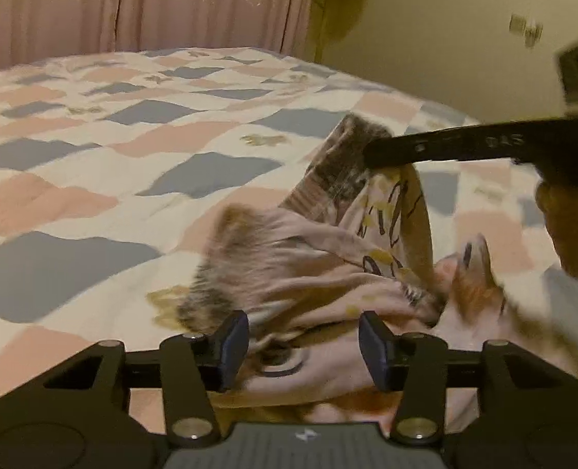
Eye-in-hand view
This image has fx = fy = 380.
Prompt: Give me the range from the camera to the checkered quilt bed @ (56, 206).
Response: The checkered quilt bed @ (56, 206) sits about 34.1 centimetres away.

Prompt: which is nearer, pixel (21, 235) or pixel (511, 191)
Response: Pretty sure it's pixel (21, 235).

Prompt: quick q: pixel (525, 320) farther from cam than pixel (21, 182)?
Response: no

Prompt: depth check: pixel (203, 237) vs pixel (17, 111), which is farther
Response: Pixel (17, 111) sits farther back.

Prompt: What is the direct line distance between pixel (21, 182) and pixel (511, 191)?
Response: Looks like 73.5 centimetres.

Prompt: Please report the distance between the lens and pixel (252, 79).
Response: It's 103.8 centimetres away.

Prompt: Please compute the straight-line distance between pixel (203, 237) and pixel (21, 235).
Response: Roughly 17.2 centimetres.

